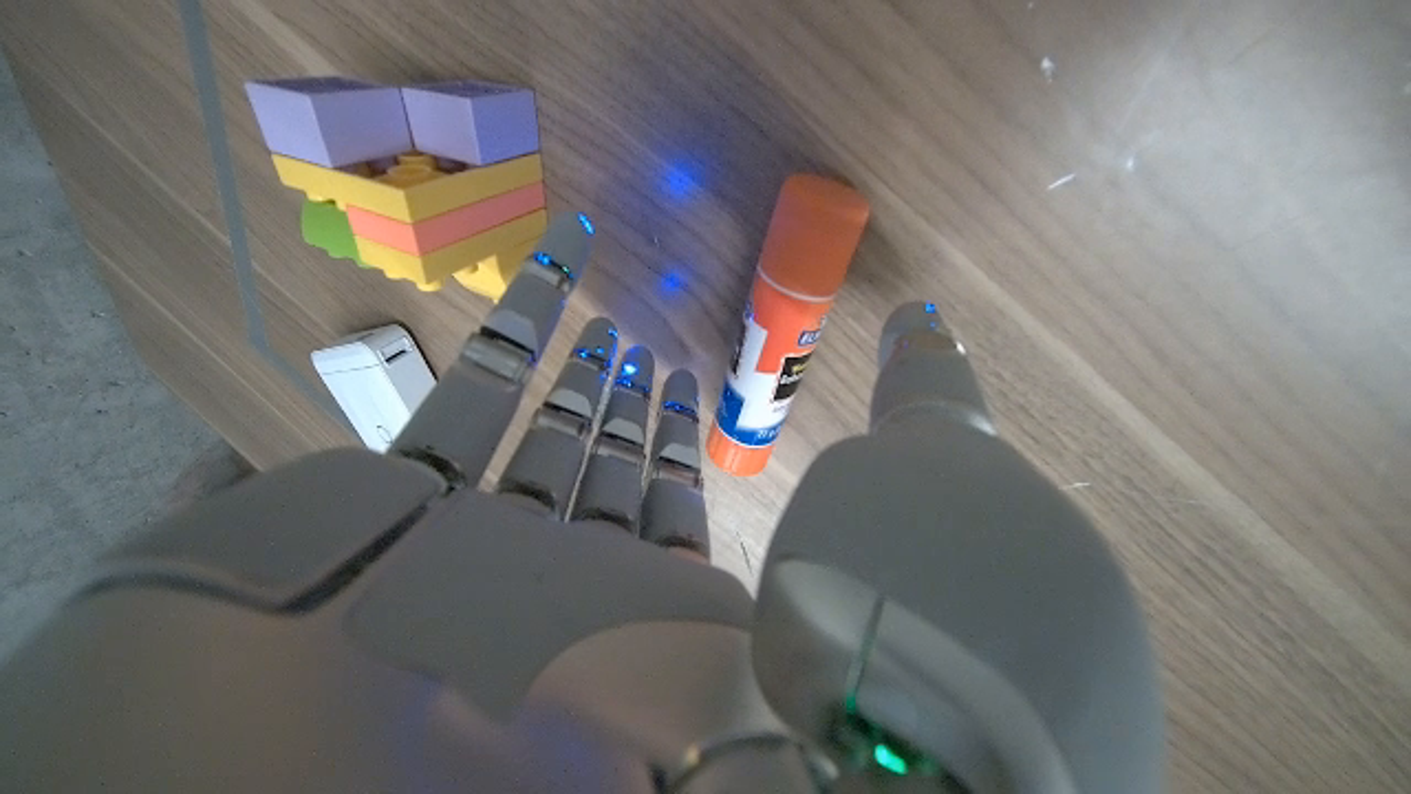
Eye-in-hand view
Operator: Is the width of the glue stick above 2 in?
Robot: nope
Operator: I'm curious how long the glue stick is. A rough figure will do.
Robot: 4 in
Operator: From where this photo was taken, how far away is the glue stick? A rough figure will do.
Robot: 7 in
